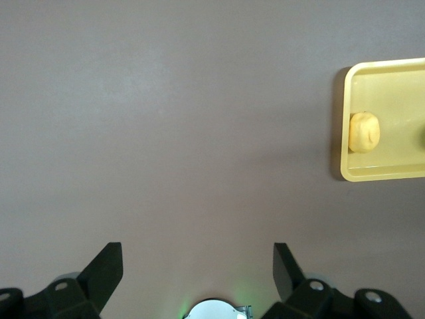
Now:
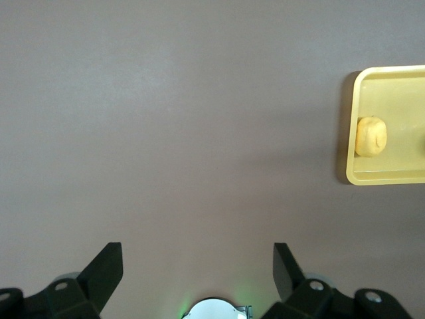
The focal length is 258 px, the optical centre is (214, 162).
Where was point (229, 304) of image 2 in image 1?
[228, 304]
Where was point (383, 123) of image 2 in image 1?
[375, 119]
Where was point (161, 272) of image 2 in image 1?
[159, 274]
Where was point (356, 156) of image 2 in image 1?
[350, 152]
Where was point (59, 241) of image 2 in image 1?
[56, 247]
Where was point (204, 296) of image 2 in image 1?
[203, 297]
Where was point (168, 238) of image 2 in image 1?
[165, 241]
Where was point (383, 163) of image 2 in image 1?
[378, 158]
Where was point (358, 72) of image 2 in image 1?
[349, 67]
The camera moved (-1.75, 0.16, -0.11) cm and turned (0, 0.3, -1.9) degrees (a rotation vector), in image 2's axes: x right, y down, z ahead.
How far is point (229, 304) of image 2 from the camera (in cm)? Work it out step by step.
In image 1: (228, 304)
Lens distortion: small
With the camera's turn undone = (228, 304) rotated by (0, -0.3, 1.9) degrees = (222, 304)
Shift in x = 222 - 229 = -7 px, too small to triangulate
Depth ~ 69.2 cm
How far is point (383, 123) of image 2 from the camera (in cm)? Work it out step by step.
In image 1: (375, 119)
Lens distortion: small
With the camera's turn undone = (375, 119) rotated by (0, -0.3, 1.9) degrees = (374, 124)
Shift in x = 374 - 383 = -9 px, too small to triangulate
Depth ~ 54.8 cm
